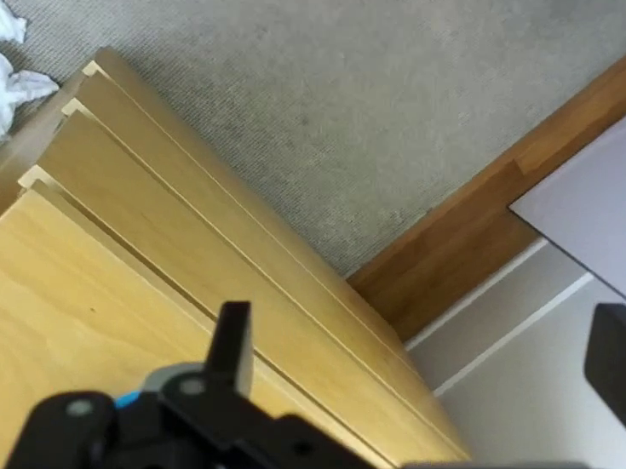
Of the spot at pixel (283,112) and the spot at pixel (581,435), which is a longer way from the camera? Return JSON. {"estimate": "spot at pixel (283,112)"}
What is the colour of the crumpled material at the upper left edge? The crumpled material is white.
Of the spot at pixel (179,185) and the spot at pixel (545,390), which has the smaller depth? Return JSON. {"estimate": "spot at pixel (179,185)"}
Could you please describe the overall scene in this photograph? The photograph looks down at a piece of wooden furniture with several stepped, overlapping panels, standing beside a textured floor covering. A strip of wood and some pale, smooth surfaces appear on the right, and crumpled material lies at the upper left. Dark parts of a gripper intrude at the lower and right edges.
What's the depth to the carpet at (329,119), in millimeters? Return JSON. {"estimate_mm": 1216}
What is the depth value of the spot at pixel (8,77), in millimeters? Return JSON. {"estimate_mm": 1072}
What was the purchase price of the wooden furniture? The price of the furniture cannot be determined from the photograph.
